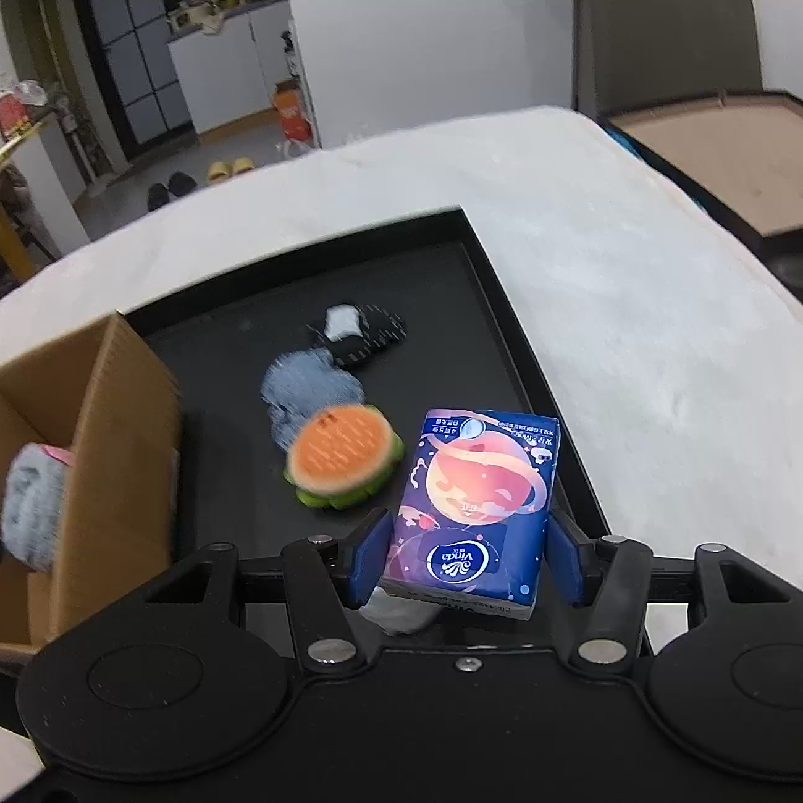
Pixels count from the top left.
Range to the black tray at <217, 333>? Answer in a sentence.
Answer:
The estimated depth of the black tray at <217, 333> from the camera is 0.325 m.
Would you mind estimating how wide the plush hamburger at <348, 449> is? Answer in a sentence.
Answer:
The true width of the plush hamburger at <348, 449> is 0.058 m.
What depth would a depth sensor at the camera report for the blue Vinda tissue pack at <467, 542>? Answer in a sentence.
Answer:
In camera coordinates, the blue Vinda tissue pack at <467, 542> has a depth of 0.122 m.
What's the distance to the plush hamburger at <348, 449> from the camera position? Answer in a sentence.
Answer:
From the look of it, the plush hamburger at <348, 449> is 0.224 m from the camera.
